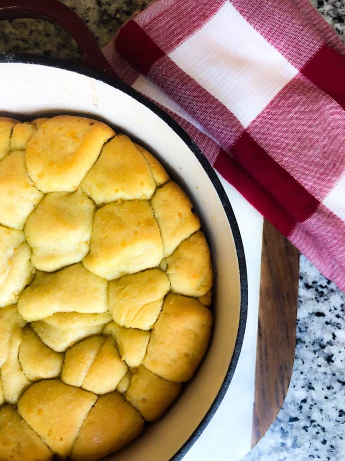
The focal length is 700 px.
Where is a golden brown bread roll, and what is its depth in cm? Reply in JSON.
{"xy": [64, 152], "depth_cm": 47.6}
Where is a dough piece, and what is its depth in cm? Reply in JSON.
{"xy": [179, 338], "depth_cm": 46.9}
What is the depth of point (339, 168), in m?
0.525
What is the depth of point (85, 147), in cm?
47.7
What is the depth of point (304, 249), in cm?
54.3
